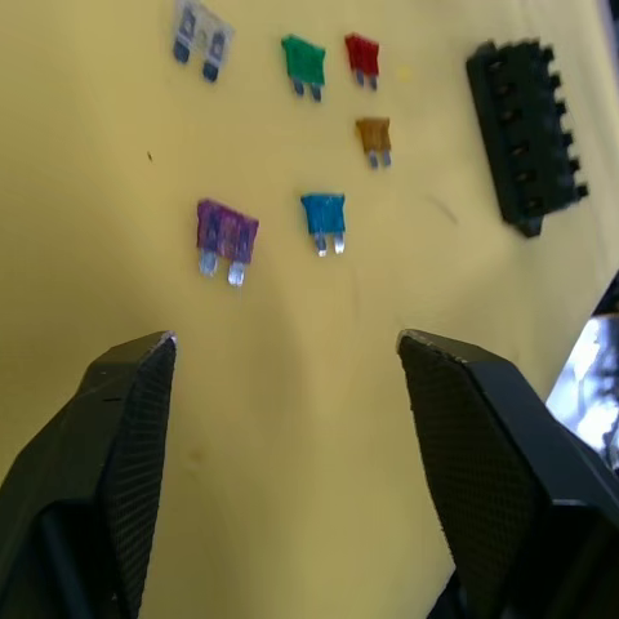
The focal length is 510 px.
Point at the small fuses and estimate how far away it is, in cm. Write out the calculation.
Pixel: (324, 216)
Edges: (323, 194), (323, 255)
Apparent size = 255 − 194 = 61 px
Actual size ≈ 2.1 cm
Distance = focal length × actual size ÷ apparent size = 510 × 2.1 ÷ 61 = 17.6 cm
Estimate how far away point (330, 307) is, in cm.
16.0
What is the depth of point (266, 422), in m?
0.132
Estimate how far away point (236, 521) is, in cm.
11.7
